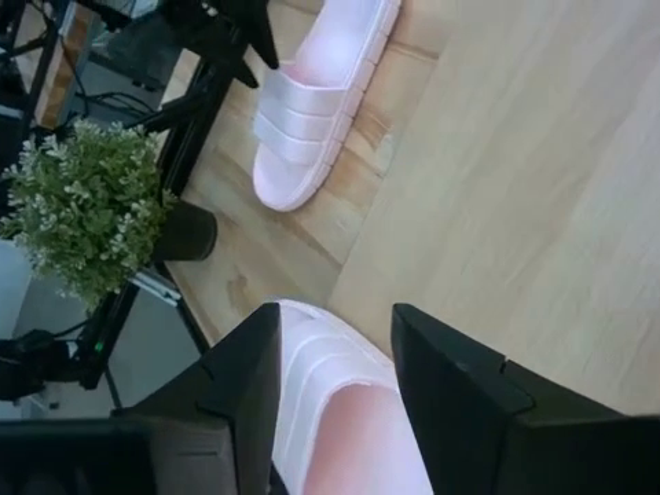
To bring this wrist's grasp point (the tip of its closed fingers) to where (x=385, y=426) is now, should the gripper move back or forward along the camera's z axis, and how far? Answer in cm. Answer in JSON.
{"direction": "forward", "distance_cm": 14.3}

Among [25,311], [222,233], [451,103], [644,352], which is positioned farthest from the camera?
[25,311]

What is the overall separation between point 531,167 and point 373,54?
206mm

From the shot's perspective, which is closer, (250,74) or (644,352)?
(644,352)

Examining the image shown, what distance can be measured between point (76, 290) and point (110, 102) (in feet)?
4.16

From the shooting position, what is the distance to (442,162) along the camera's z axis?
29.2 cm

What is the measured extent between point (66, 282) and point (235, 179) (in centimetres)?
21.6

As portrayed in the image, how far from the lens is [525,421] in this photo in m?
0.06

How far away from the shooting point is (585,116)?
0.24 metres

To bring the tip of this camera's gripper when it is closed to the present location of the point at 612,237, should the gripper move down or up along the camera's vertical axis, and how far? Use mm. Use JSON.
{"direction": "up", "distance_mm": 23}

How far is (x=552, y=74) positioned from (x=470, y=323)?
5.74 inches

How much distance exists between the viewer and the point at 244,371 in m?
0.07

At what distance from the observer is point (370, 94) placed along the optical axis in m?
0.41

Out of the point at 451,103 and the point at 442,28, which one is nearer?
the point at 451,103

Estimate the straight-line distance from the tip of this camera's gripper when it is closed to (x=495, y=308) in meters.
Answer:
0.17

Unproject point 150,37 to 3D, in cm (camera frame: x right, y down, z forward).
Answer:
(-12.8, -15.0, 30.9)

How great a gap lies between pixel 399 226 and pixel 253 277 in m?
0.22

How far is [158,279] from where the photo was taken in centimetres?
58.3

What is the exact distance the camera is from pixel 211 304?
52.6cm

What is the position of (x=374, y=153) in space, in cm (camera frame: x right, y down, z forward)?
(3.8, -8.2, 39.1)

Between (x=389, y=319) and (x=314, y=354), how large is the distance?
0.204 feet

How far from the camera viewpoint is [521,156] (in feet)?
0.84

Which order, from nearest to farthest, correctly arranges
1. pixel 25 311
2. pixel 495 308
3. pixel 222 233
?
pixel 495 308 → pixel 222 233 → pixel 25 311

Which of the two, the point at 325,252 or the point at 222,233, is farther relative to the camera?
the point at 222,233

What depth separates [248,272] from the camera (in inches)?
19.11

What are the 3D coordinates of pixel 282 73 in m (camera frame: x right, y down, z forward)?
(-0.042, -0.154, 0.392)

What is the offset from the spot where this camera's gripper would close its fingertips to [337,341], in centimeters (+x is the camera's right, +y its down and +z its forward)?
(0.0, 4.0, 16.5)
